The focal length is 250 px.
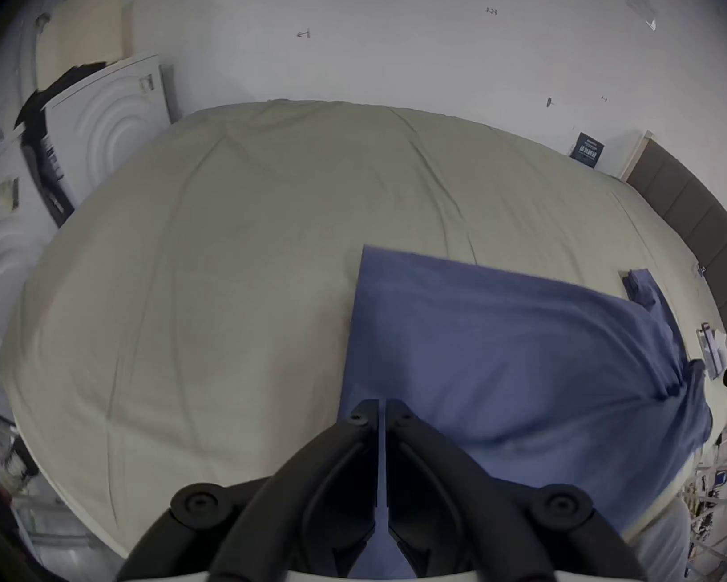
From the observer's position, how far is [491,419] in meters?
0.18

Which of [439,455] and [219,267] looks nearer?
[439,455]

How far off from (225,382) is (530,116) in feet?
4.01

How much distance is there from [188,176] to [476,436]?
585mm

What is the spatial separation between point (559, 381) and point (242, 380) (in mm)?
301

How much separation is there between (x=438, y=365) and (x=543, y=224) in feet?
1.09

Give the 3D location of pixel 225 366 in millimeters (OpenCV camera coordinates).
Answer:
(-123, 66, 198)

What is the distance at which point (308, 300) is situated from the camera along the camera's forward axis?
242 millimetres

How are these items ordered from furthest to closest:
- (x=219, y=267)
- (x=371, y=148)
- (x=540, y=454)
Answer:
(x=371, y=148) → (x=219, y=267) → (x=540, y=454)

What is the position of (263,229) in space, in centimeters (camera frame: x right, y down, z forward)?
(-12.7, -7.7, 29.8)

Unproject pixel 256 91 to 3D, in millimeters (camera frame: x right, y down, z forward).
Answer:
(-445, -791, 754)

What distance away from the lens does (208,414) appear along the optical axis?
17.2 cm

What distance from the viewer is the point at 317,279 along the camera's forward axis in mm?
257

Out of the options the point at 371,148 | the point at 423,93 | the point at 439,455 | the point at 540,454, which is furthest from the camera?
the point at 423,93

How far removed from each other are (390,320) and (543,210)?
15.35 inches

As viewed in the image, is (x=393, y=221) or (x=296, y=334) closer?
(x=296, y=334)

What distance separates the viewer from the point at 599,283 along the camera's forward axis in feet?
0.92

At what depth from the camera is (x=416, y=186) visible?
14.59 inches

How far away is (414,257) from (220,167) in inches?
15.93

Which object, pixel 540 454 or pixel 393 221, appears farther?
pixel 393 221

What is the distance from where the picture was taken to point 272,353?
0.686 ft

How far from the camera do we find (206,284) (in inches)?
9.70

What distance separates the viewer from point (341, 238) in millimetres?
292
